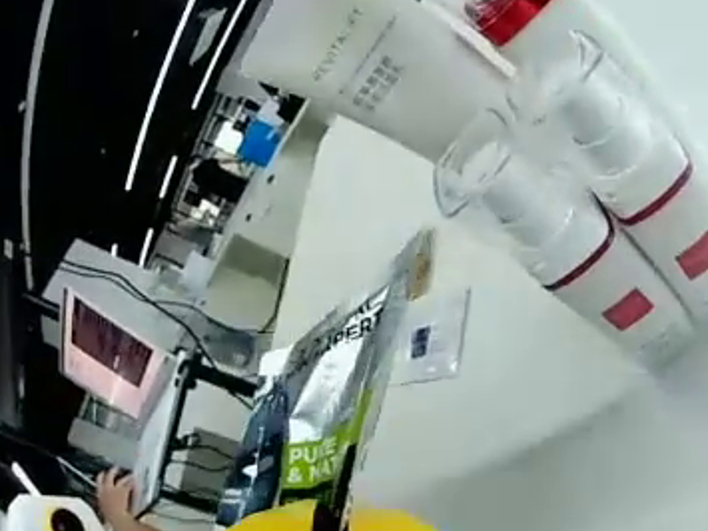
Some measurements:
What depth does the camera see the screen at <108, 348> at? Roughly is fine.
66cm

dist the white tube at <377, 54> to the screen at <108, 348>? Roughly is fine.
73cm

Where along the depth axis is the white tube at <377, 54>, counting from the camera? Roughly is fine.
13cm

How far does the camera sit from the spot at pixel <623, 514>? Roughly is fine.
12cm

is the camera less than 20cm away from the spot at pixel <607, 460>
yep

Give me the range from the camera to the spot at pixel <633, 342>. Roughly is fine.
12cm

